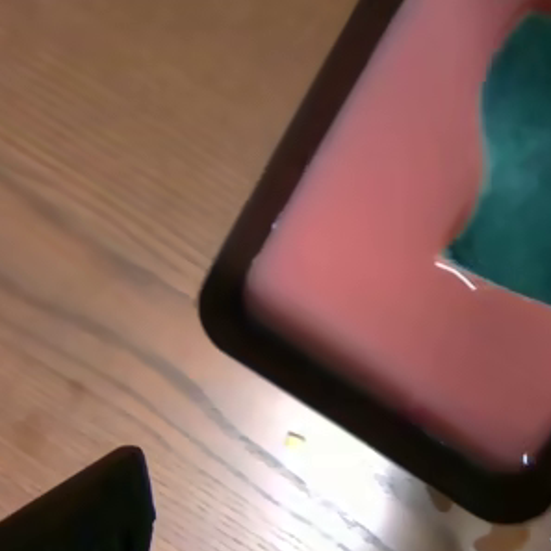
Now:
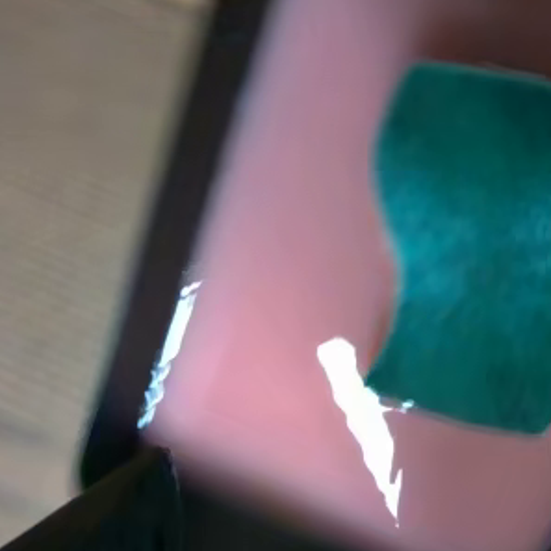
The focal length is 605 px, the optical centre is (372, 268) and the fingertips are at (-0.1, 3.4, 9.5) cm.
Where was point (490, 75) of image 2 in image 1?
out of view
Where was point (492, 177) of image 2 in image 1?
out of view
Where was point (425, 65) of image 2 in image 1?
[537, 14]
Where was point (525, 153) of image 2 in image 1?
out of view
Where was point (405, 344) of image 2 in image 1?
[483, 223]
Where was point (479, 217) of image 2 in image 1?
out of view
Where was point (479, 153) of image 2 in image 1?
out of view
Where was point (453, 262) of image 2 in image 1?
[531, 166]
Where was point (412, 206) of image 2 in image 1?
[507, 118]
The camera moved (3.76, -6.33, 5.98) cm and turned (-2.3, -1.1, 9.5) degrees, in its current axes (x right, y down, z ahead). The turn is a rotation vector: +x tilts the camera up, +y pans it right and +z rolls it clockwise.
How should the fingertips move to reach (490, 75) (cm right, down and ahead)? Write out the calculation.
Same point in image 1: out of view, so can't triangulate
Depth by eye ≈ 17.9 cm
Right of the camera = (x - centre x) × depth / focal length = (490 - 372) × 17.9 / 605 = 3.5 cm
Down from the camera = (y - centre y) × depth / focal length = (75 - 268) × 17.9 / 605 = -5.7 cm
Offset = (right, down, depth) - fingertips = (3.5, -5.7, 17.9) - (-0.1, 3.4, 9.5) = (3.6, -9.1, 8.4) cm
Between the fingers? no
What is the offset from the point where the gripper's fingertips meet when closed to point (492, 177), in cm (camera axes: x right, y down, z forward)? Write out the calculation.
Same point in image 1: out of view, so can't triangulate
Depth by eye ≈ 18.5 cm
Right of the camera = (x - centre x) × depth / focal length = (492 - 372) × 18.5 / 605 = 3.7 cm
Down from the camera = (y - centre y) × depth / focal length = (177 - 268) × 18.5 / 605 = -2.8 cm
Offset = (right, down, depth) - fingertips = (3.7, -2.8, 18.5) - (-0.1, 3.4, 9.5) = (3.8, -6.2, 9.0) cm
Between the fingers? no
